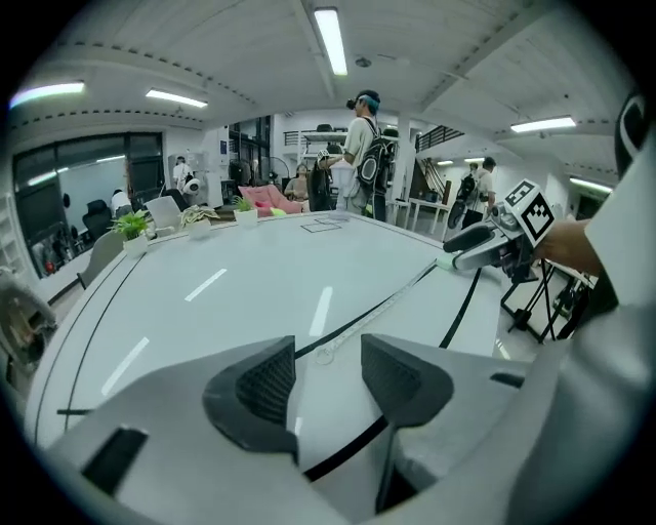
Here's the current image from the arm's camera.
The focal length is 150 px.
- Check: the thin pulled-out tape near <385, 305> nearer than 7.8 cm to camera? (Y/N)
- N
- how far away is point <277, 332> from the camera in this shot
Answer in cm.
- about 12.8 cm
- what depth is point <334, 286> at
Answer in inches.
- about 7.7 in
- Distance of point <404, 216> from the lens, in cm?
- about 344.4 cm
